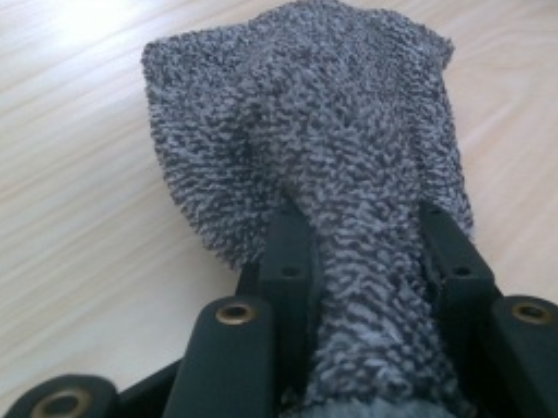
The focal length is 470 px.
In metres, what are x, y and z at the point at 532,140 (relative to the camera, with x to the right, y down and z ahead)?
(0.110, -0.030, 0.198)

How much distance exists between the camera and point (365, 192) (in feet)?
0.299

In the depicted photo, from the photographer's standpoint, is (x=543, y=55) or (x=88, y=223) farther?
(x=543, y=55)

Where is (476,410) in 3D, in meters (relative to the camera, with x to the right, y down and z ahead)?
(0.031, 0.032, 0.073)

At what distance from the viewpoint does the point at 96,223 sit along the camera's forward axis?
167 millimetres

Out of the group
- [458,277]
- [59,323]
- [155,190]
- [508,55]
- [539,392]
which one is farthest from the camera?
[508,55]

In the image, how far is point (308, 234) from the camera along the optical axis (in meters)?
0.089

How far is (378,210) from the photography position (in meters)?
0.089

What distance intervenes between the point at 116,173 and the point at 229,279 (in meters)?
0.060

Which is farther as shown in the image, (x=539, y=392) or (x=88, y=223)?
(x=88, y=223)

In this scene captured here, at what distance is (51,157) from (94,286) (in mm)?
56

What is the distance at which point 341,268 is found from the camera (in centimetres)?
8.3

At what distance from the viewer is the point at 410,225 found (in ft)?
0.294

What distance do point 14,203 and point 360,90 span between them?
0.427ft

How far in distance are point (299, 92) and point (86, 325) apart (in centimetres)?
10.0

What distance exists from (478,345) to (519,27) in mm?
223

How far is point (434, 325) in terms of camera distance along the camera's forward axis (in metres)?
0.077

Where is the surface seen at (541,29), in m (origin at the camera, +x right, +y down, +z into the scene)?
(0.138, -0.095, 0.239)

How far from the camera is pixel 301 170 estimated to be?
0.315 ft

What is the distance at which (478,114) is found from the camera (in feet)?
0.670

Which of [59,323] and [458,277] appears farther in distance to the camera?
[59,323]

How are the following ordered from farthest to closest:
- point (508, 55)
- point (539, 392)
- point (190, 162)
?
point (508, 55) > point (190, 162) > point (539, 392)

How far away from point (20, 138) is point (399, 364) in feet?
0.555
